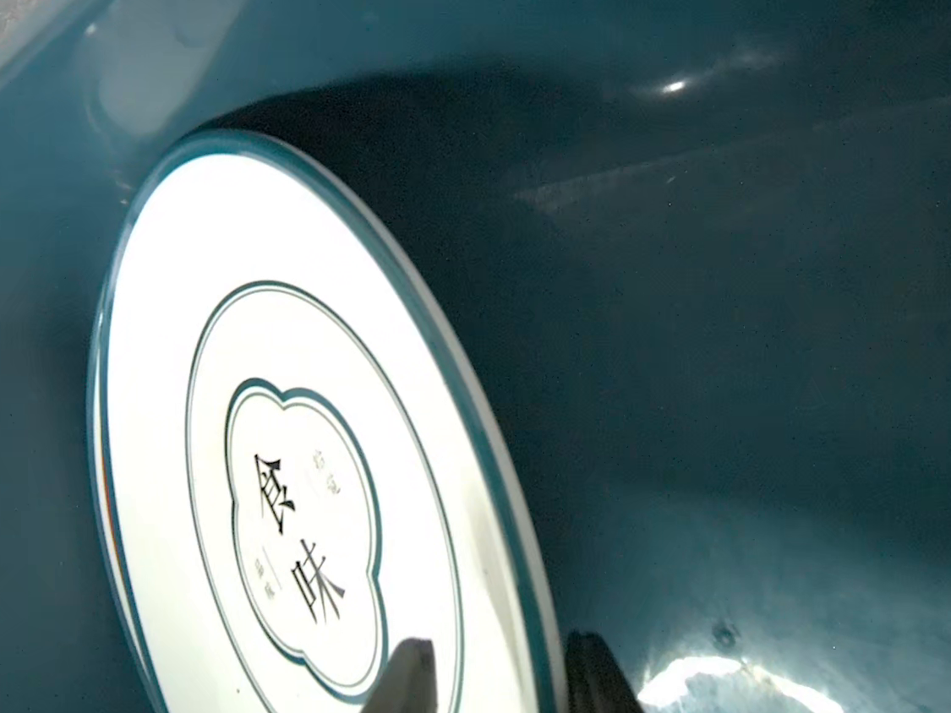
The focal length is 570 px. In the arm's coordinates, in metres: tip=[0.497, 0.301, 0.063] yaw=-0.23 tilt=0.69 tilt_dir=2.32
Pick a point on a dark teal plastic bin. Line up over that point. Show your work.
Dark teal plastic bin: at (845, 187)
Where the gripper would land: (596, 557)
Offset right in the image: about 0.044 m
Offset up in the image: about 0.074 m
Image right, in the arm's axes = (cos(yaw), sin(yaw)) = (cos(-0.23), sin(-0.23)) = (0.974, -0.228)
Image up, in the arm's axes = (-sin(yaw), cos(yaw)) = (0.228, 0.974)
Move = offset right * image right + offset up * image up = 0.044 * (0.974, -0.228) + 0.074 * (0.228, 0.974) = (0.060, 0.062) m
New position = tip + move = (0.497, 0.301) + (0.060, 0.062) = (0.557, 0.363) m
Length of the move = sqrt(0.060^2 + 0.062^2) = 0.086 m
Already lined up (within 0.02 m)? 0.086 >= 0.02, so no
